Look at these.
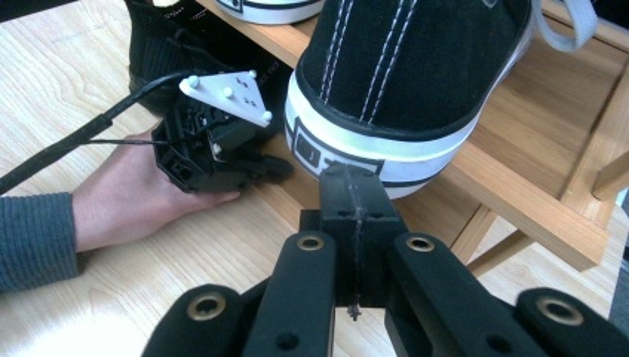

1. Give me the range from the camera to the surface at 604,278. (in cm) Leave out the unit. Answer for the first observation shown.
34.6
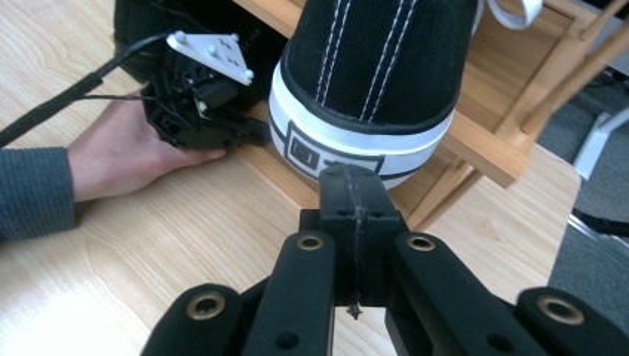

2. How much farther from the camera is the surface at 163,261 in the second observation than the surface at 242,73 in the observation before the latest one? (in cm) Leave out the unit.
4.4
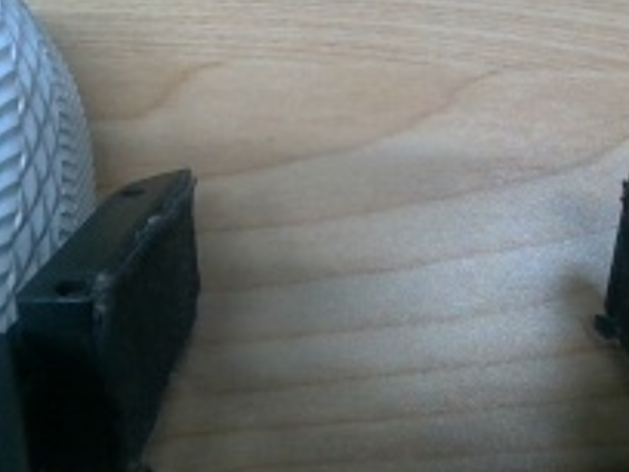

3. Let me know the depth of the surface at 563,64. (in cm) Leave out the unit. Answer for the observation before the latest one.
22.4
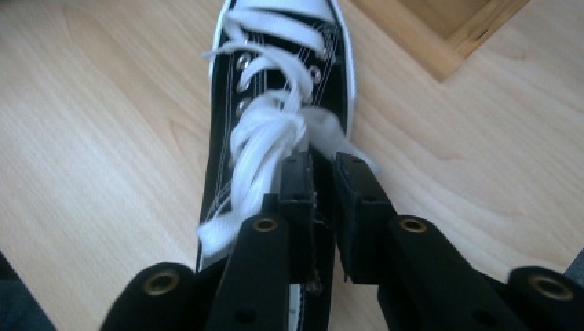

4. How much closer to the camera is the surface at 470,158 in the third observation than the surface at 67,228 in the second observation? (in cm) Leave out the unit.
17.1
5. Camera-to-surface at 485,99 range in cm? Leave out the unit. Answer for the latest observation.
21.6
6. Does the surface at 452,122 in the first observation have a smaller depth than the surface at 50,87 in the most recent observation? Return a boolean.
True
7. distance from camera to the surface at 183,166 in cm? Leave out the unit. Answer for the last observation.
19.8
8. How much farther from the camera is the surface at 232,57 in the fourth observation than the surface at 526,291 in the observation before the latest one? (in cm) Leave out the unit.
5.0
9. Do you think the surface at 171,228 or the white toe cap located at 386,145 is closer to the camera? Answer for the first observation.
white toe cap located at 386,145
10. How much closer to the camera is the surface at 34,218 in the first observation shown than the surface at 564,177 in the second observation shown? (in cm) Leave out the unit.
21.5
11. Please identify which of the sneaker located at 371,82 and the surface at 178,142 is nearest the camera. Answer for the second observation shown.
sneaker located at 371,82
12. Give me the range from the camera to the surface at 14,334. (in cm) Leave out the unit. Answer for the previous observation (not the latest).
6.5
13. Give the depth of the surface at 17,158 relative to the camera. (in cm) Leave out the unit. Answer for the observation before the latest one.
8.3
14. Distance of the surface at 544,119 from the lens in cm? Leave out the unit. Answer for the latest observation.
21.3
